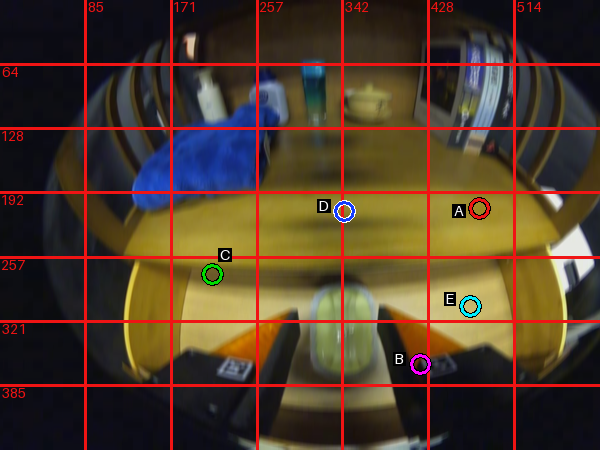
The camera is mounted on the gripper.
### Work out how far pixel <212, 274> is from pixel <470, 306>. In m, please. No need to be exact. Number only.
0.39

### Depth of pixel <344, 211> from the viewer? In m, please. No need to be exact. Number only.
0.17

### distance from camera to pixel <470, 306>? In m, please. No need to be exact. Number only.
0.18

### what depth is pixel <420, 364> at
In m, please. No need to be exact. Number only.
0.05

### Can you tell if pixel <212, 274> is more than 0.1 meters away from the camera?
Yes.

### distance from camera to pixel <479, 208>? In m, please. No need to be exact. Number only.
0.15

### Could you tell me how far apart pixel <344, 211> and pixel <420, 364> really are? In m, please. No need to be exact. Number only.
0.14

